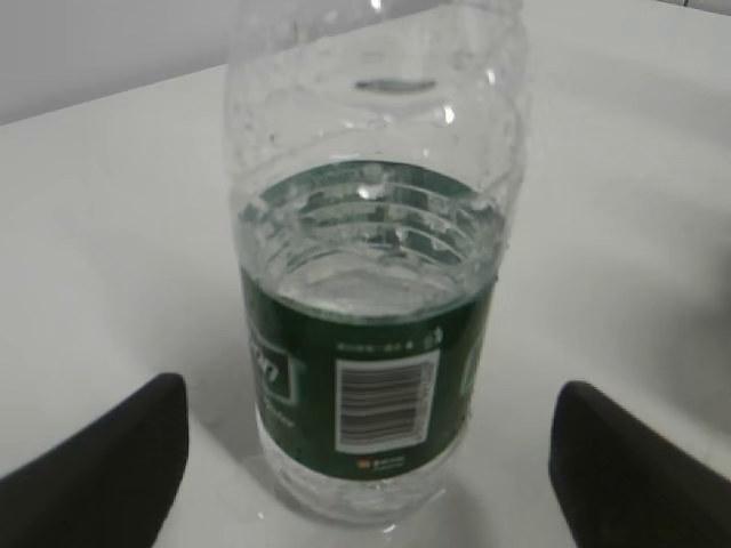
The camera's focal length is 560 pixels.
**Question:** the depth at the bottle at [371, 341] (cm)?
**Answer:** It's 10.6 centimetres away.

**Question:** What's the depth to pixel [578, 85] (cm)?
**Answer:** 43.0 centimetres.

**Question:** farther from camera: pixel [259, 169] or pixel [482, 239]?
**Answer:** Pixel [259, 169] is the more distant one.

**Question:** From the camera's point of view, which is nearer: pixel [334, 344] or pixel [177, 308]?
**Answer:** It's pixel [334, 344].

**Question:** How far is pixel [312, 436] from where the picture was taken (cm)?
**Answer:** Its depth is about 12.6 centimetres.

